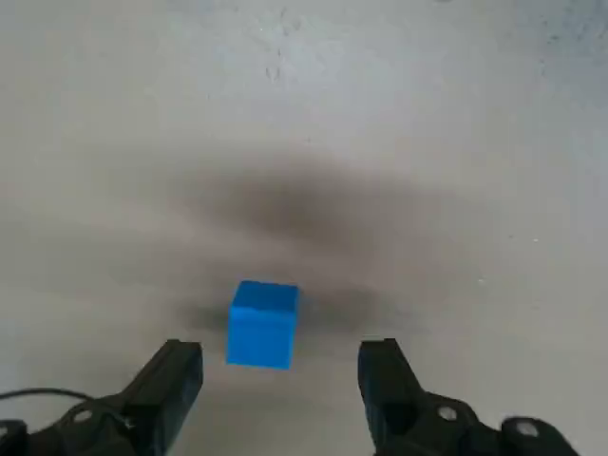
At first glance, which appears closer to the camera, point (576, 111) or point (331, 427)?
point (576, 111)

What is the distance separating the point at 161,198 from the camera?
0.205 metres

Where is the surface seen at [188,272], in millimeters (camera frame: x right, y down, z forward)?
(-70, 24, 216)

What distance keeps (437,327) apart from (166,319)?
0.167m

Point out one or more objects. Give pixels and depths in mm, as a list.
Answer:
- blue magnetic block (263, 322): 185 mm

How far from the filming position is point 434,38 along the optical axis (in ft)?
0.600

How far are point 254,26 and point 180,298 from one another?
0.512 ft

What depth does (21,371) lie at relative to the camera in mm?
233

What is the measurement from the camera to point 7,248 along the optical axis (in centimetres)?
21.2

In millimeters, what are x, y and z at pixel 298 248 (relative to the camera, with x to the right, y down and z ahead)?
(-5, 10, 213)

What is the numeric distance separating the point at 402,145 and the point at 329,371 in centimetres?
14.6

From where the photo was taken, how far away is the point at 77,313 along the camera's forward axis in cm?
22.3

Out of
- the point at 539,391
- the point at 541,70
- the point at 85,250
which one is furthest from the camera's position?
the point at 539,391

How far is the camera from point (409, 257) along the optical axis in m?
0.215

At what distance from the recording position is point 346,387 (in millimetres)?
238

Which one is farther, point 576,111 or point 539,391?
point 539,391

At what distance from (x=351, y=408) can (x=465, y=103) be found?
0.651ft

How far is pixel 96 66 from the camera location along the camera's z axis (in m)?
0.186
